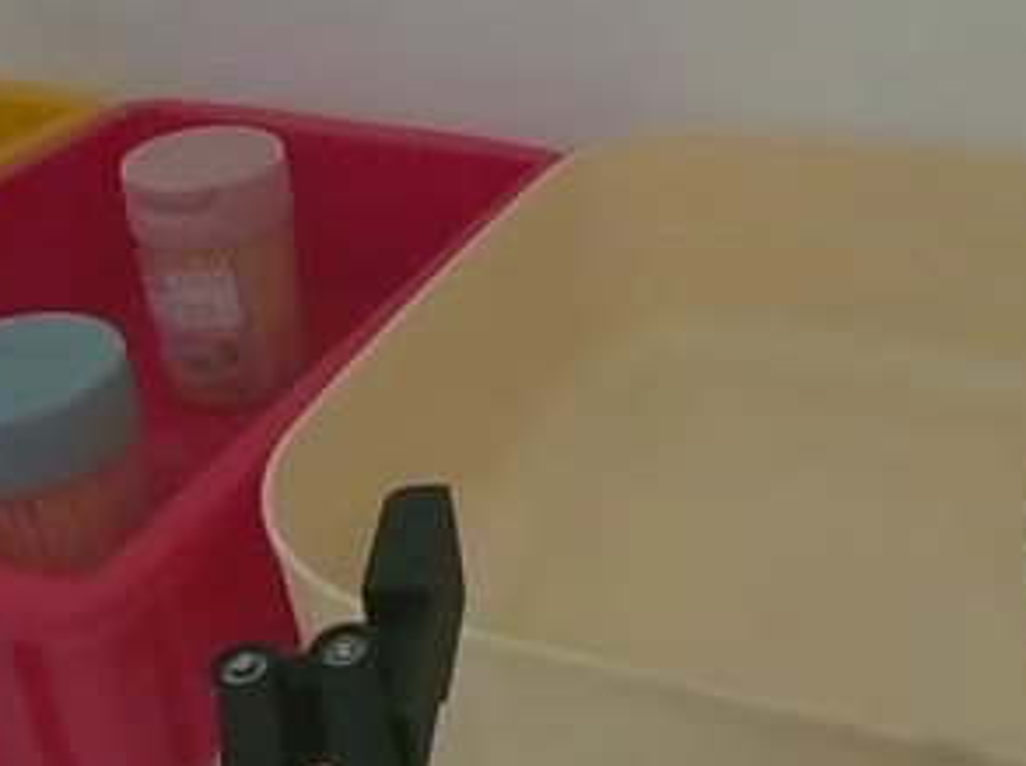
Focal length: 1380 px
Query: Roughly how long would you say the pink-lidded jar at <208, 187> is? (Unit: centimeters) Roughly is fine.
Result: Roughly 9 centimeters.
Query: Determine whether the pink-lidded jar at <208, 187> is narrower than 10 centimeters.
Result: Yes
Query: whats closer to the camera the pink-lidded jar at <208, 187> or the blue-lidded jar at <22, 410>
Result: Pretty sure it's the blue-lidded jar.
